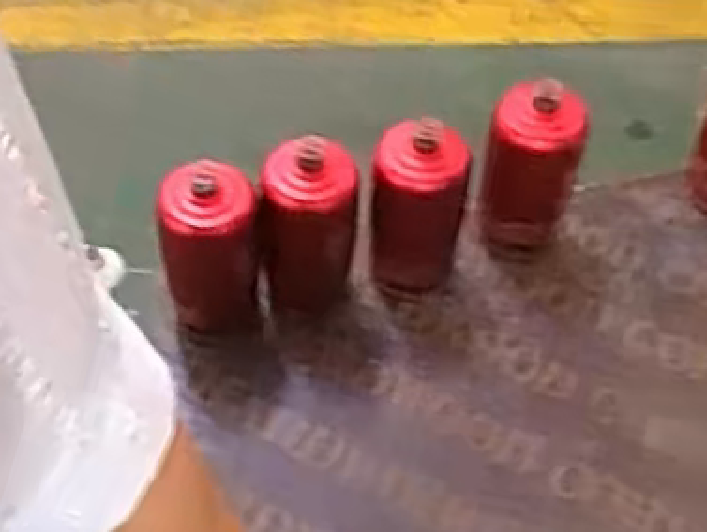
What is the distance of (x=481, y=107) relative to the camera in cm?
129.8

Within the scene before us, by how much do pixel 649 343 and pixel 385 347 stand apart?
0.225m

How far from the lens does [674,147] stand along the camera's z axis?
1240mm

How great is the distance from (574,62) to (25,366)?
1098mm

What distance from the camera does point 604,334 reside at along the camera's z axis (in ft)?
3.351

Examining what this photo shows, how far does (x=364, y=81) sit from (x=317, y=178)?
419 millimetres

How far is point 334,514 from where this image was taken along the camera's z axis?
0.925 m

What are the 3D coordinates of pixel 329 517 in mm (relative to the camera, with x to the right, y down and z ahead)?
(-19, 195, 923)

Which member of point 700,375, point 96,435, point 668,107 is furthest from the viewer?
point 668,107

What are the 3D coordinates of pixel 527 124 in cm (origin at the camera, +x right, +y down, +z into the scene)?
(14.0, -11.4, 94.6)

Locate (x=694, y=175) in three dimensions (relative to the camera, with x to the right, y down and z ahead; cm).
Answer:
(30.4, -8.2, 105.6)

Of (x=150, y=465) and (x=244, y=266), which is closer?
(x=150, y=465)

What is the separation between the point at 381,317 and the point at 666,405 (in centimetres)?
24.6

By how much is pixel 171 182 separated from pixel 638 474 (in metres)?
0.436

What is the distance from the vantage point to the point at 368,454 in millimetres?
957

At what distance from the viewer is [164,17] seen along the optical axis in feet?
4.517

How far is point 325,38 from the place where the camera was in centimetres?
135.8

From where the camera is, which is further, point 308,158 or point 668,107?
point 668,107

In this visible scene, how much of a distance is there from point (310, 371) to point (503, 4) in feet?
1.828

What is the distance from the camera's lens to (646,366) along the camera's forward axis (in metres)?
1.007

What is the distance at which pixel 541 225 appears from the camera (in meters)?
0.993

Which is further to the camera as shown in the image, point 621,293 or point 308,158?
point 621,293

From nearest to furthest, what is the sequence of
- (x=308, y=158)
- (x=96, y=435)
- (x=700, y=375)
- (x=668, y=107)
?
(x=96, y=435) → (x=308, y=158) → (x=700, y=375) → (x=668, y=107)
